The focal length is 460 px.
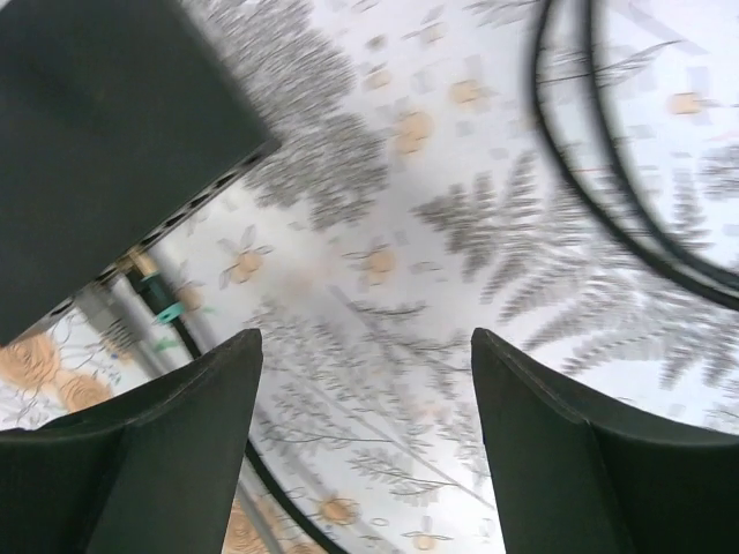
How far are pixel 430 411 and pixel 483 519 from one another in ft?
0.216

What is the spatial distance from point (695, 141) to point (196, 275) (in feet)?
0.735

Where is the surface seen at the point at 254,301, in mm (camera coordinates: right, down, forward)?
(-55, 9, 215)

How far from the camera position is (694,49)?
176 mm

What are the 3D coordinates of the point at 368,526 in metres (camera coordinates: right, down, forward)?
(-0.001, 0.128, 0.235)

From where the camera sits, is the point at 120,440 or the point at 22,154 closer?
the point at 120,440

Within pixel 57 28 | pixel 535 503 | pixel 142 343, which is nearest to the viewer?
pixel 535 503

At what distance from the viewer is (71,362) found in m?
0.231

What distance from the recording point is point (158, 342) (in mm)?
224

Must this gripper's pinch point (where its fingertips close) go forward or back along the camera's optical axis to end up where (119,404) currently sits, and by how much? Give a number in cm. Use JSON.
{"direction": "back", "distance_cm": 6.4}

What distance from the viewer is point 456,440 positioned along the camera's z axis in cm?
22.0

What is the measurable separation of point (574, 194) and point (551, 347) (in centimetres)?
6.9

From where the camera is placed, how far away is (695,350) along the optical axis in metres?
0.201

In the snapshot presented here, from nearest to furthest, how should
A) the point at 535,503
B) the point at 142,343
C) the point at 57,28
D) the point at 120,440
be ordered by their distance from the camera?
the point at 120,440
the point at 535,503
the point at 57,28
the point at 142,343

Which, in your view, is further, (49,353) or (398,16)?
(49,353)

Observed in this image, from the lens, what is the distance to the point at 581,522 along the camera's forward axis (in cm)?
7.2

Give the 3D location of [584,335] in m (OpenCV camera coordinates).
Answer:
(0.097, 0.024, 0.204)

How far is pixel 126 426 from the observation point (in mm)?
71

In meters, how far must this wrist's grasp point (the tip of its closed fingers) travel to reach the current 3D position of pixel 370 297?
0.061

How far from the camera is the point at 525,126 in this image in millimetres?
188

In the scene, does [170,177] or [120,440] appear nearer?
[120,440]

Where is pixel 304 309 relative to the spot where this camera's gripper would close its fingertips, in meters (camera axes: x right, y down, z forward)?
(-0.029, -0.006, 0.064)

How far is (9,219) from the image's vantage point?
190 millimetres

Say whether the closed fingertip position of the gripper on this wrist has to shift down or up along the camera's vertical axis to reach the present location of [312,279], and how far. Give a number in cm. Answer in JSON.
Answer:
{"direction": "up", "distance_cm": 2.0}

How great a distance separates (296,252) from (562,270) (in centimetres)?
11.9

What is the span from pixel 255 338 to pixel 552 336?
5.30 inches

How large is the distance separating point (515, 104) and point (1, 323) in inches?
9.62
